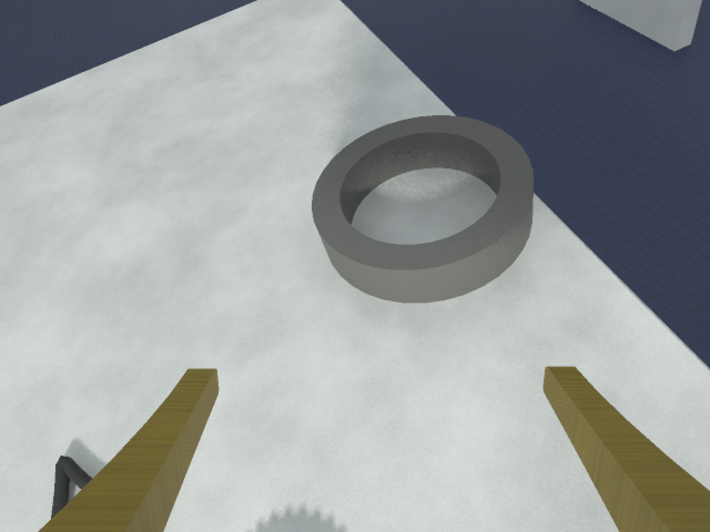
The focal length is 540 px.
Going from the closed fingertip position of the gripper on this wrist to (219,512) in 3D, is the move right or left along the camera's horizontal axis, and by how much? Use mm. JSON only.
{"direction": "left", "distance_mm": 57}

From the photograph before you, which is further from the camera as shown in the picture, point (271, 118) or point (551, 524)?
point (271, 118)

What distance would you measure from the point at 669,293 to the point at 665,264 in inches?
2.80

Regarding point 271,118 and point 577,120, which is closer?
point 271,118

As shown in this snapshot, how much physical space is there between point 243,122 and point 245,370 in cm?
19.5

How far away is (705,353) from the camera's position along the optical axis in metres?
0.953

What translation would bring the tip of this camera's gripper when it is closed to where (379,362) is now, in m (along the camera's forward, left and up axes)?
(0.098, -0.004, -0.014)

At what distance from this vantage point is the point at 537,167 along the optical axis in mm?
1332

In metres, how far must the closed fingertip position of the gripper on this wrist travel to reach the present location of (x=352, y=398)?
0.095

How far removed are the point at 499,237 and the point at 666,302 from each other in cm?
97.0

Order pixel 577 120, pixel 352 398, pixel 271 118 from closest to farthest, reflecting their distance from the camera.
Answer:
pixel 352 398 < pixel 271 118 < pixel 577 120

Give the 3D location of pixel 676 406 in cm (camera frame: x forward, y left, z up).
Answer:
(18.9, -11.2, -4.9)

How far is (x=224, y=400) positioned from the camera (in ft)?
0.763

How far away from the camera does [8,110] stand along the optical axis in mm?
465

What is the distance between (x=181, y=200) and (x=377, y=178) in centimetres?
12.3

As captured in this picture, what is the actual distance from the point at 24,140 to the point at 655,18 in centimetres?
164.2

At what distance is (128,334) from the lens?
0.270 meters

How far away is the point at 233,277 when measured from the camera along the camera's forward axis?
27.8 cm

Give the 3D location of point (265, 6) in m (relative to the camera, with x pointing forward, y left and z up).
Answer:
(0.480, 0.079, 0.230)

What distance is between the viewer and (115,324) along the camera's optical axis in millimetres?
276

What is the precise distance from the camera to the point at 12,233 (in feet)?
1.141

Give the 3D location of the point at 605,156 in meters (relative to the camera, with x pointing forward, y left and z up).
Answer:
(1.304, -0.602, 0.263)

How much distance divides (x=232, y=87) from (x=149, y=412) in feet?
0.844

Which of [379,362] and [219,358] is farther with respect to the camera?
[219,358]

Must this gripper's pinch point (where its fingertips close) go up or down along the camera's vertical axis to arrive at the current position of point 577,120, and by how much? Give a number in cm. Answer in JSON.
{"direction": "up", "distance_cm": 40.6}

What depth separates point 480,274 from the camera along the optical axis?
9.15 inches

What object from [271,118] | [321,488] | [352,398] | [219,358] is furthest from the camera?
[271,118]
